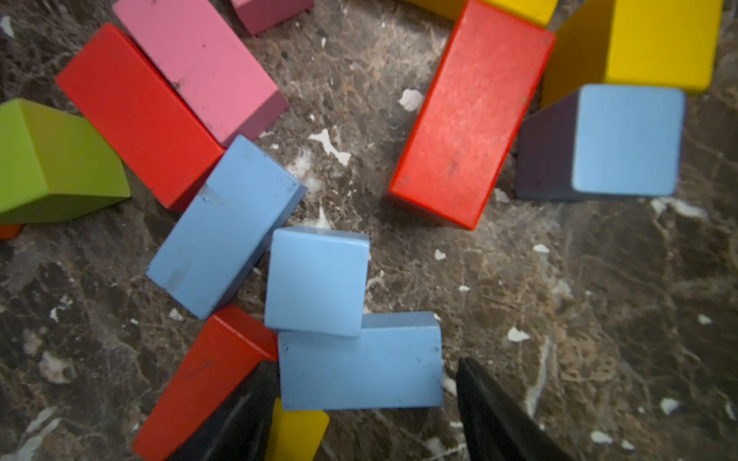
Query: please estimate depth for the blue bar near x=359, y=383
Result: 96 millimeters
Query: please estimate depth for the surface at x=422, y=235
Result: 108 millimeters
Query: please estimate depth for the surface at x=308, y=398
Result: 97 millimeters
Query: please estimate depth for the surface at x=649, y=109
Result: 75 millimeters
Query: please estimate depth for the surface at x=621, y=317
Result: 108 millimeters
Query: please estimate depth for the surface at x=317, y=402
Result: 96 millimeters
Query: how far away is the surface at x=326, y=315 from the camera in this shot
Result: 80 millimeters
